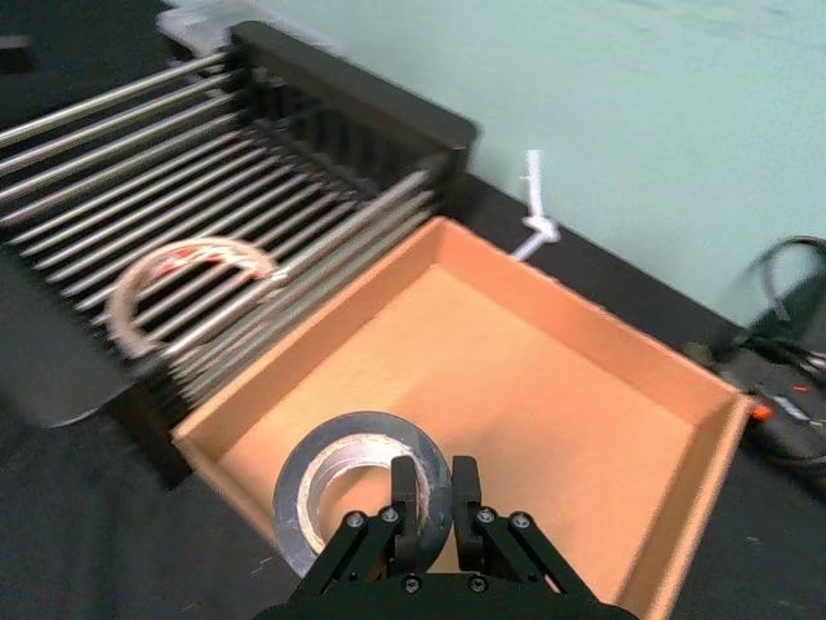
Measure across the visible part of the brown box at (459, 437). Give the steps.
Physical span ≈ 20.3 cm
Endpoints: (286, 338), (685, 568)
Span in pixels = √((685 − 286)² + (568 − 338)²) = 461 px
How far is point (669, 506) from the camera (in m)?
0.246
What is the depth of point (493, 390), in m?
0.292
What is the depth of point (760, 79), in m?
0.265
